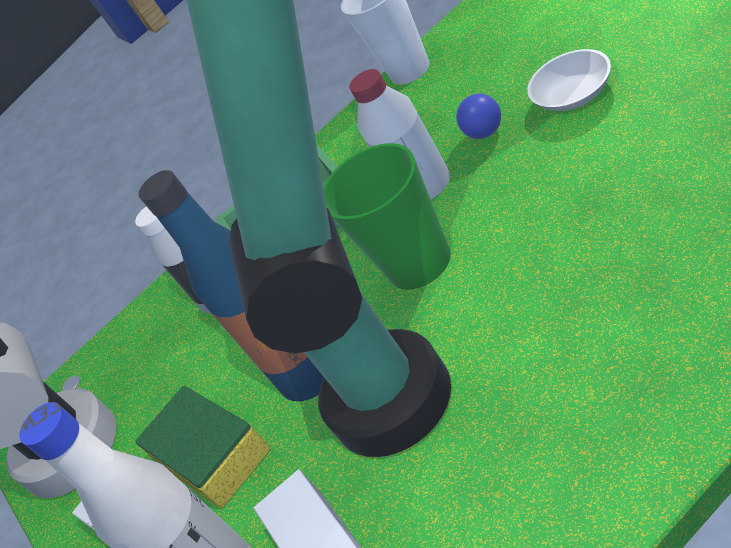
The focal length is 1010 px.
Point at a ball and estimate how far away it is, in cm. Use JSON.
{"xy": [478, 116], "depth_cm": 94.5}
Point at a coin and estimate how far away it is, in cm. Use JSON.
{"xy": [71, 382], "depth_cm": 101.3}
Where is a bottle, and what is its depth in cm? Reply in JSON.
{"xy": [397, 126], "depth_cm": 89.4}
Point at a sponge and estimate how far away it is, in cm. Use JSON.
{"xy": [203, 445], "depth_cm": 81.1}
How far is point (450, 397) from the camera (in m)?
0.78
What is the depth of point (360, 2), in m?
1.08
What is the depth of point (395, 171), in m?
0.87
